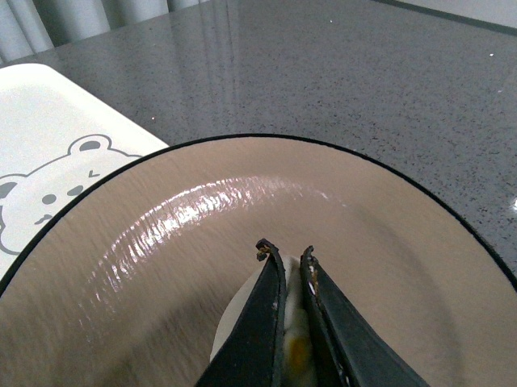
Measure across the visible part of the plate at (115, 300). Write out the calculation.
Physical size ≈ 21.0 cm
Edge pixels: (17, 260), (501, 260)
Size in the image = 501 - 17 = 484 px
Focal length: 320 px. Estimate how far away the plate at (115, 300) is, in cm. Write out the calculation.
Distance from the camera = focal length * physical size / size in the image = 320 * 21.0 / 484 = 13.9 cm
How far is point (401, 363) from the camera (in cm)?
6.2
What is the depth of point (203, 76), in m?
0.37
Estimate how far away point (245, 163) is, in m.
0.20
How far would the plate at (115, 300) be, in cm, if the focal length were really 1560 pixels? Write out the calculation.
Distance from the camera = focal length * physical size / size in the image = 1560 * 21.0 / 484 = 67.7 cm
